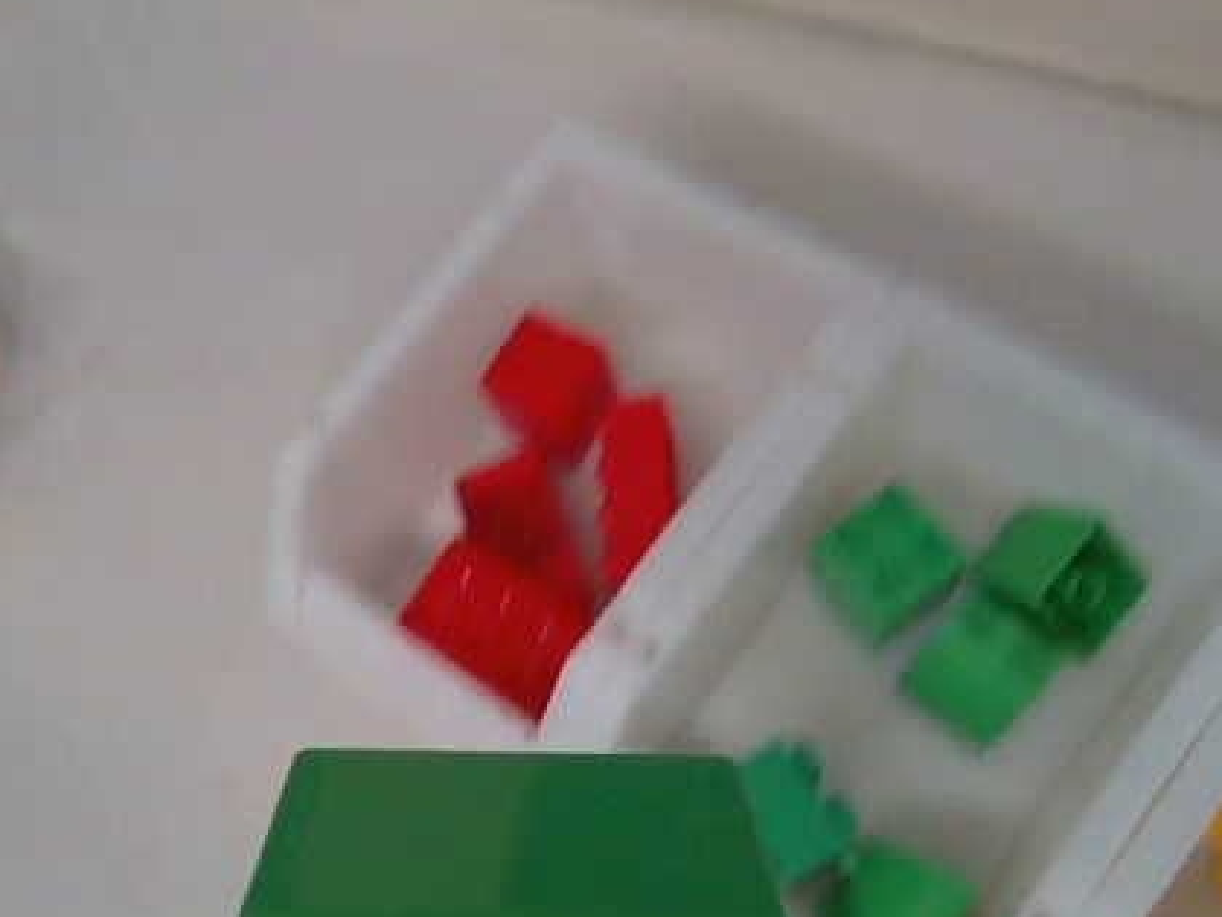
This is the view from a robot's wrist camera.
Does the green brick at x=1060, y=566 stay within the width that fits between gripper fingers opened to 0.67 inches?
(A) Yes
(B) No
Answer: (B)
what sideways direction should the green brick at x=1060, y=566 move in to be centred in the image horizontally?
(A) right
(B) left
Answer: (B)
